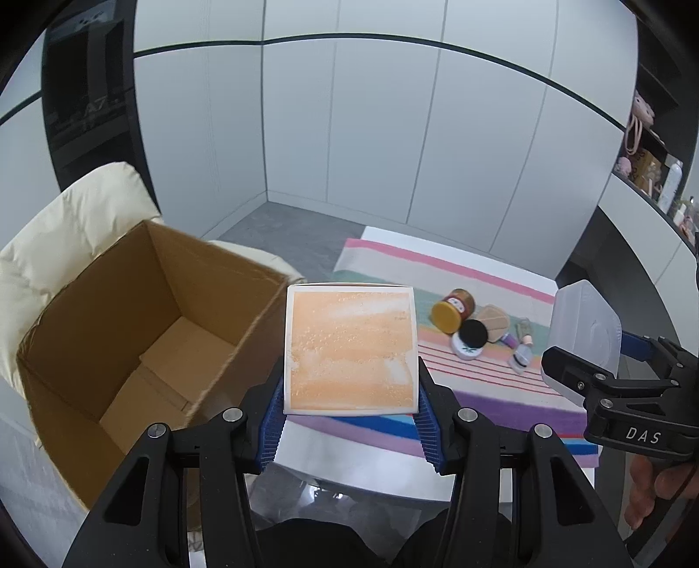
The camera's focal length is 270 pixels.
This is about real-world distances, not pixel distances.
The segment joining the spot at pixel (330,206) and the spot at pixel (517,271) has a length of 1133 mm.
Taking the spot at pixel (399,98) as the reference, the spot at pixel (509,237) is farther away by 222 mm.
From the lens, the spot at pixel (182,227) is about 1051 mm away.
The spot at pixel (330,206) appears at a camera distance of 1477 mm.
The spot at pixel (218,289) appears at a camera distance of 334 mm.
The z-distance from the camera to the spot at pixel (363,162) is 1218 mm.
Along the camera's viewing axis, the spot at pixel (517,271) is 582 mm out.
